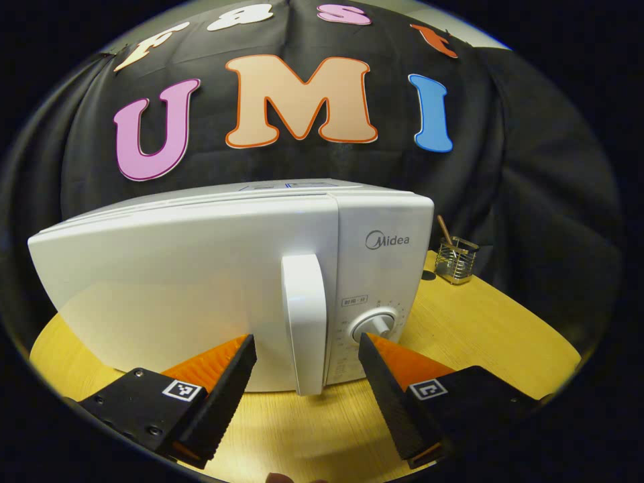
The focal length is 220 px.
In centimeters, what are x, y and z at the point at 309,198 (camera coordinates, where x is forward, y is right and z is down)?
(11.1, -0.6, -2.6)

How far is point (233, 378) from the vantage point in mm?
83

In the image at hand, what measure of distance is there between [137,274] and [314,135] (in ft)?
1.500

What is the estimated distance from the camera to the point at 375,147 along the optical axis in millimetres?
465

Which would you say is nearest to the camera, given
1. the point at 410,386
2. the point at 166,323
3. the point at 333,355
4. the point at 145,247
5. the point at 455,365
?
the point at 410,386

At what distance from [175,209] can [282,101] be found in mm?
445

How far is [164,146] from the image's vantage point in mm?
362

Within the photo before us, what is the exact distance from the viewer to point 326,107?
406mm

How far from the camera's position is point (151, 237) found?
0.298ft

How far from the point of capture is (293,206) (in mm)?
105

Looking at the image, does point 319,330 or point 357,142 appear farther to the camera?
point 357,142

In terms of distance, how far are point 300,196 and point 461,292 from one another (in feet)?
1.402

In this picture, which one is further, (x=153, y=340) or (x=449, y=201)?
(x=449, y=201)

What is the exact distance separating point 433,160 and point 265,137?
17.51 inches

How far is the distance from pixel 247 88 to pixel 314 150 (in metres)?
0.242

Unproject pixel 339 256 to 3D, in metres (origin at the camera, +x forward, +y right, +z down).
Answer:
(0.118, 0.010, 0.009)

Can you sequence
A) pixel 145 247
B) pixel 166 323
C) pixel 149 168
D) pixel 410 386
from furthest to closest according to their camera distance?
pixel 149 168 → pixel 166 323 → pixel 145 247 → pixel 410 386

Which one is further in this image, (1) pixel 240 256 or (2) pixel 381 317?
(2) pixel 381 317

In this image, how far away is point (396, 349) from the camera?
0.110m

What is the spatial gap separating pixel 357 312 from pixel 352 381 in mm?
134

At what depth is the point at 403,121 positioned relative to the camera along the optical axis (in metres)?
0.448

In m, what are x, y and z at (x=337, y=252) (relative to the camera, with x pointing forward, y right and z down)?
(0.117, 0.009, 0.007)

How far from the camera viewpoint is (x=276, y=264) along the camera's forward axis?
0.368 feet
